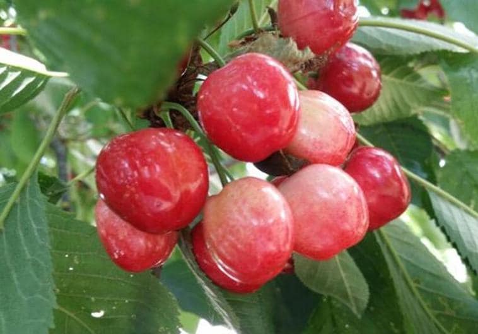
<question>What does the cherry at (153,178) measure across (millimeters)?</question>
<answer>About 21mm.</answer>
<question>From the camera's point of view, is the green leaf at (398,41) or the cherry at (153,178) farther away?</question>
<answer>The green leaf.</answer>
<question>Depth estimate for the green stem at (203,136), please. Give it in millimeters.</question>
<answer>About 235mm.</answer>
